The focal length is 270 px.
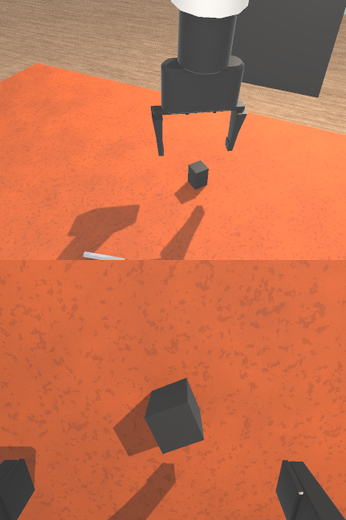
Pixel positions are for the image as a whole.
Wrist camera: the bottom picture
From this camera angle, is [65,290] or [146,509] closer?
[65,290]

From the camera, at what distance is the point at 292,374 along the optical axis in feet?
0.497

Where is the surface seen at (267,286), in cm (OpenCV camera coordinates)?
(4.7, -5.1, 13.5)

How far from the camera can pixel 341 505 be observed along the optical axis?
7.28 inches

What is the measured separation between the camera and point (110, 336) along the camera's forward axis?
14.7cm

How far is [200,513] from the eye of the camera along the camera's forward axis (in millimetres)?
191

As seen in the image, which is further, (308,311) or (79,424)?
(79,424)

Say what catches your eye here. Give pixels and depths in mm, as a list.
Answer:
- block (174, 416): 126 mm

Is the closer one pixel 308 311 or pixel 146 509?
pixel 308 311

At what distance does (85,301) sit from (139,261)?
0.034 metres

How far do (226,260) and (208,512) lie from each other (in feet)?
0.520

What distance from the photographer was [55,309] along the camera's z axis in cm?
14.3

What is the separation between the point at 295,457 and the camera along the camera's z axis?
17.2cm

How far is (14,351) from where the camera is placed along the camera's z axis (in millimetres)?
151

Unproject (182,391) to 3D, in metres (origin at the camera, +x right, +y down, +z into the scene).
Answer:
(0.005, 0.001, 0.138)

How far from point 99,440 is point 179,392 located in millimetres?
66

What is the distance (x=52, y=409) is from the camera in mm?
164

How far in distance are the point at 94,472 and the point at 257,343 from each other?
0.129 metres
